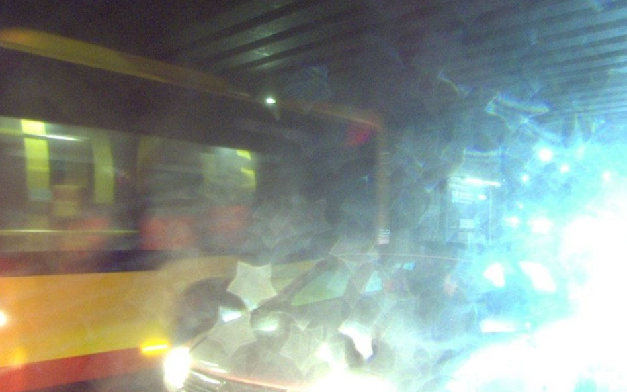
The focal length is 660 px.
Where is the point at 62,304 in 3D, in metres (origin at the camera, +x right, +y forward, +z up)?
(-1.92, 4.78, -0.80)

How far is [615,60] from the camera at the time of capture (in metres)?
17.0

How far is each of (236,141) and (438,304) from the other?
2.74m

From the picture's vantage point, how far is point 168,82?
5.90m

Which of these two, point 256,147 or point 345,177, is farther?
point 345,177

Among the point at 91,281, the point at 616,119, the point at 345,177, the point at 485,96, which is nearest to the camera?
the point at 91,281

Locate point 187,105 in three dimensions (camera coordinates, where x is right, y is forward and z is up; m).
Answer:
(-1.19, 6.15, 0.82)

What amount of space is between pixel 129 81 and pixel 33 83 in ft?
3.04

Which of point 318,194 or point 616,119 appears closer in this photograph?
point 318,194

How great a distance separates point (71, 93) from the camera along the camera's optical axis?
4964mm

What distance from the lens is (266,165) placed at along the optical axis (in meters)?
6.91

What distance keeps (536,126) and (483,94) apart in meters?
6.74

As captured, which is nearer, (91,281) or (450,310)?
(450,310)

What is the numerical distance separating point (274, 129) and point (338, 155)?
1276mm

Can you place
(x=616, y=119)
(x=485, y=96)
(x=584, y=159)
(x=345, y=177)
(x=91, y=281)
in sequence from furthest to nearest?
(x=584, y=159), (x=616, y=119), (x=485, y=96), (x=345, y=177), (x=91, y=281)

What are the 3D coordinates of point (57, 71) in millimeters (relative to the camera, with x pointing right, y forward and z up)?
(-1949, 4821, 934)

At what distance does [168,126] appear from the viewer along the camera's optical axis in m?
5.80

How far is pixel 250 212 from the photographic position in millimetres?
8105

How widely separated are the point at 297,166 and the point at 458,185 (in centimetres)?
1885

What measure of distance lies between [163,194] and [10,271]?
5.06ft

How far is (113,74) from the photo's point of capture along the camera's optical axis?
5168 mm

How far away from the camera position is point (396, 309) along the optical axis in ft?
16.4

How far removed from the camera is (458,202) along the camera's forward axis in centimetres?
2560
